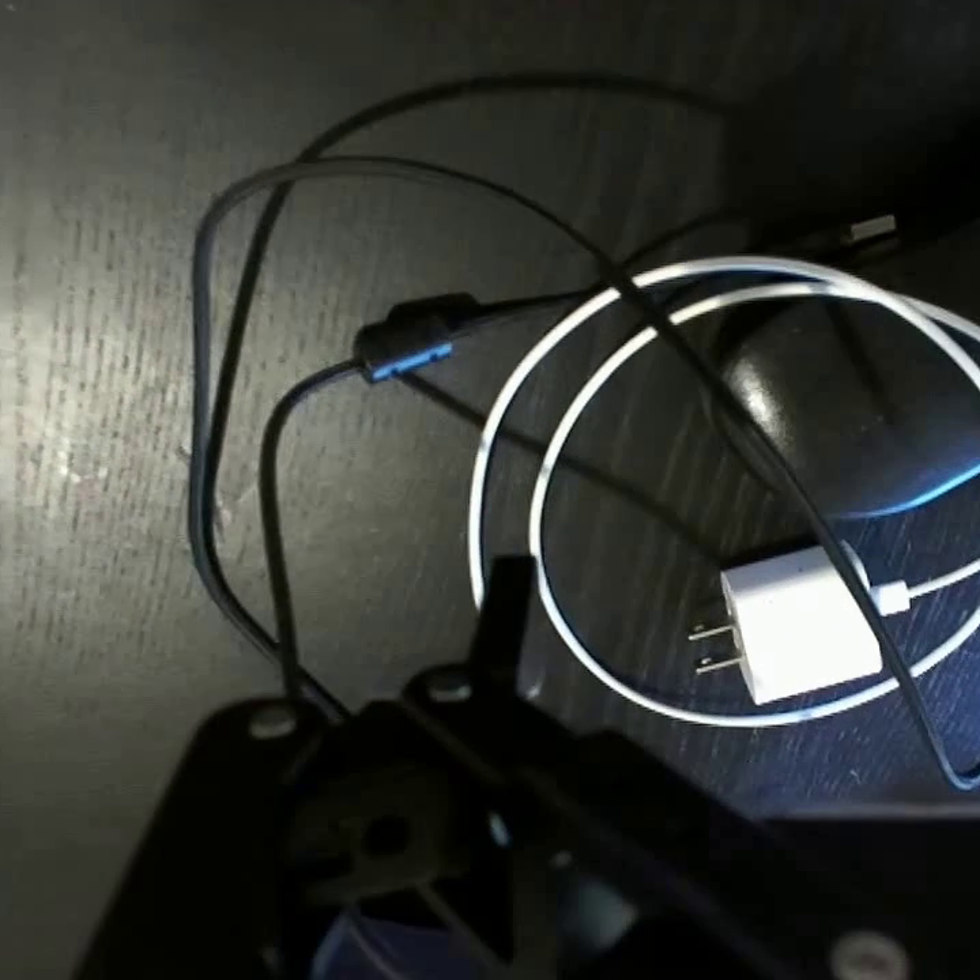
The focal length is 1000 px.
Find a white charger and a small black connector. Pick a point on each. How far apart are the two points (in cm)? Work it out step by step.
White charger: at (801, 630), depth ≈ 31.4 cm
Small black connector: at (407, 342), depth ≈ 27.3 cm
Offset across the image ≈ 14.3 cm
Depth offset = 31.4 - 27.3 = 4.1 cm
Total distance = √(offset across the image² + depth offset²) = √(14.3² + 4.1²) = 14.9 cm
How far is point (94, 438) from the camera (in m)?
0.29
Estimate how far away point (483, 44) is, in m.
0.27
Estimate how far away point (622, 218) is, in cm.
28.9
